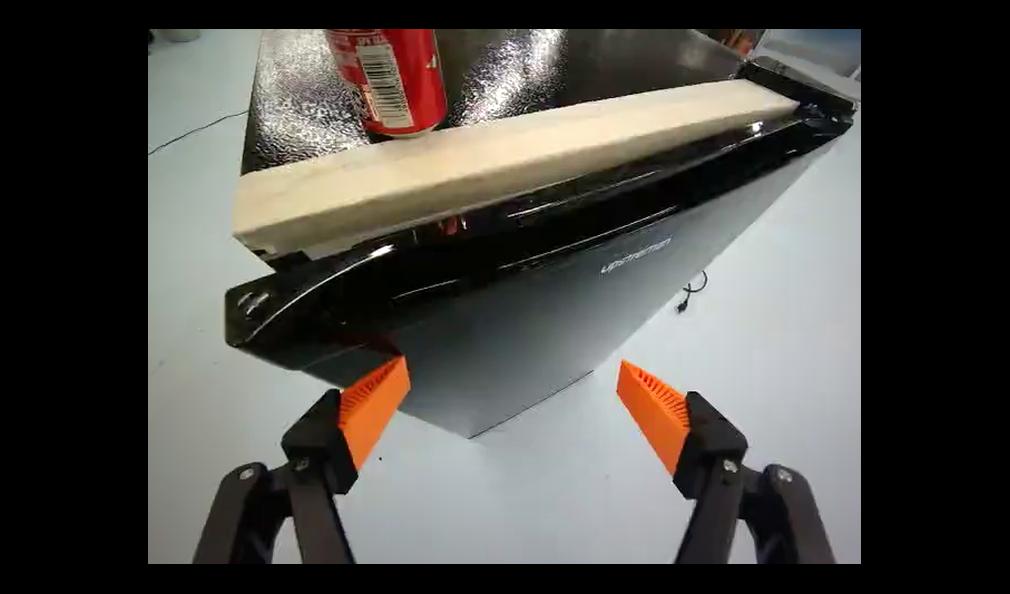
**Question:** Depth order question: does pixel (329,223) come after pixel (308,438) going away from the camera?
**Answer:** Yes.

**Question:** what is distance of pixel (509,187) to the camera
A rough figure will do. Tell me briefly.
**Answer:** Approximately 0.17 meters.

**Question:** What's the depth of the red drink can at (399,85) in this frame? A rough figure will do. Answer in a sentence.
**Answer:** I'd say 0.14 meters.

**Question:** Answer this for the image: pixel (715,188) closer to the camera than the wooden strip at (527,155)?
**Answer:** No.

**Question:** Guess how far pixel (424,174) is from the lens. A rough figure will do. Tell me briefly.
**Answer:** Roughly 0.15 meters.

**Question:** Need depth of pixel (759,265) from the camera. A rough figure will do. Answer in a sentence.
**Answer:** That's 1.20 meters.

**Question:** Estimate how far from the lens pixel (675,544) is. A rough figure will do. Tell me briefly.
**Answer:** Estimated at 0.69 meters.

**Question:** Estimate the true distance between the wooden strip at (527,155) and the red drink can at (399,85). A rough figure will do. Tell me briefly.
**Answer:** Approximately 0.08 meters.

